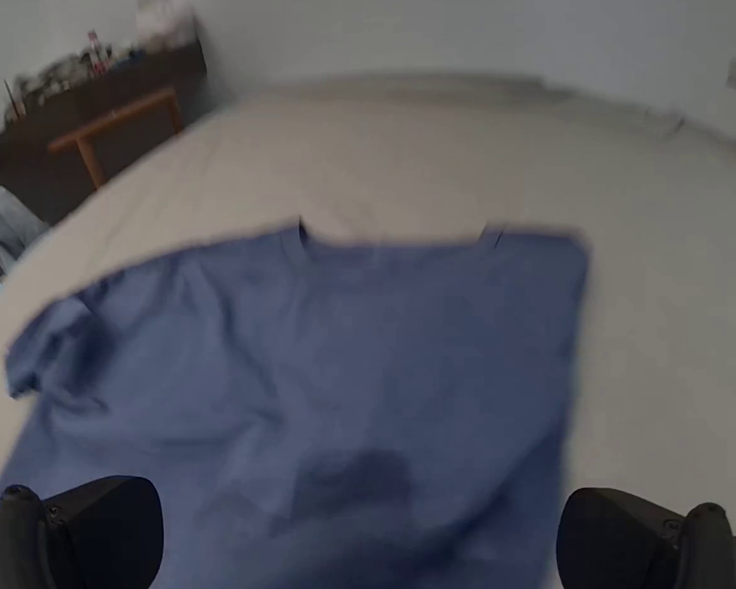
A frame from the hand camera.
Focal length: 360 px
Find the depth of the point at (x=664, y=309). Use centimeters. 25.2
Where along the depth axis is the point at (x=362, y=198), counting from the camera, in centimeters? 41.4
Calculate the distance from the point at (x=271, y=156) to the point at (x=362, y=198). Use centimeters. 24.0
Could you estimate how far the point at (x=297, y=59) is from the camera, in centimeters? 109.7
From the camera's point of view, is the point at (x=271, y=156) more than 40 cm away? yes
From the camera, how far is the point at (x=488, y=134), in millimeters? 578
